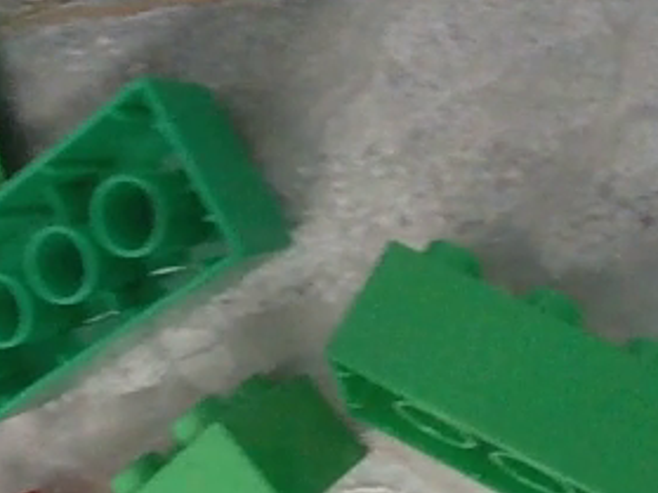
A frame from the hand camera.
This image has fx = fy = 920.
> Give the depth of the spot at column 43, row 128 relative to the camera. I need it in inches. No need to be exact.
I'd say 7 in.
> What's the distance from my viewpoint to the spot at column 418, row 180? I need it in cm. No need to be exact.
Maybe 15 cm.
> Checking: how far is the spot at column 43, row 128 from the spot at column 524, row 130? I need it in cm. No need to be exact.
approx 9 cm
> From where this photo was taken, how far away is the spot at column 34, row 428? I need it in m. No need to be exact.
Close to 0.19 m.
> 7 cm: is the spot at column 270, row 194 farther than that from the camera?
yes
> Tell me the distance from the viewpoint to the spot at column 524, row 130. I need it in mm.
146 mm from the camera.
